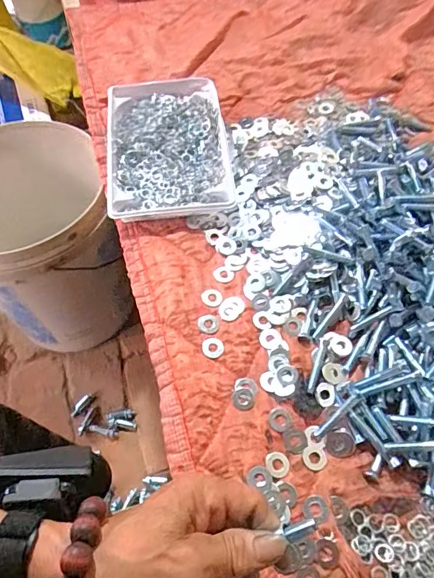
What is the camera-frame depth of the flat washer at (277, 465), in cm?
39.3
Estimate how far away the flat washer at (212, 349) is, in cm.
45.3
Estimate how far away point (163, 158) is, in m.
0.556
